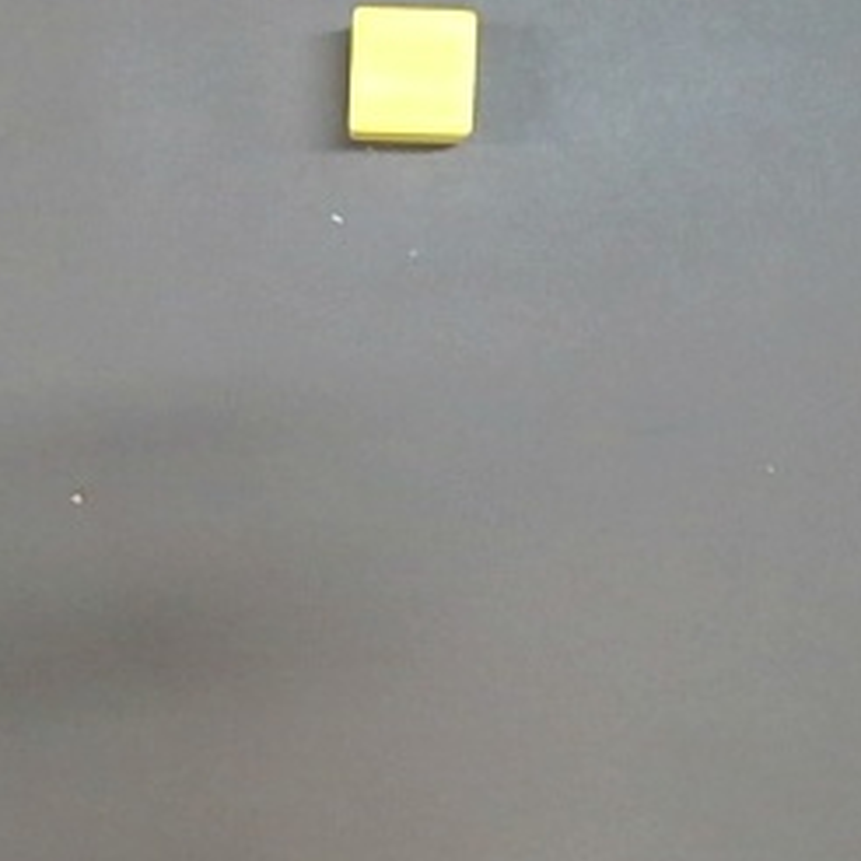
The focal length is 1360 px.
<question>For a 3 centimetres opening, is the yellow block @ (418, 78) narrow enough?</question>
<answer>No</answer>
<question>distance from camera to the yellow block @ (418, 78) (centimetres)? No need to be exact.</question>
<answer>That's 54 centimetres.</answer>
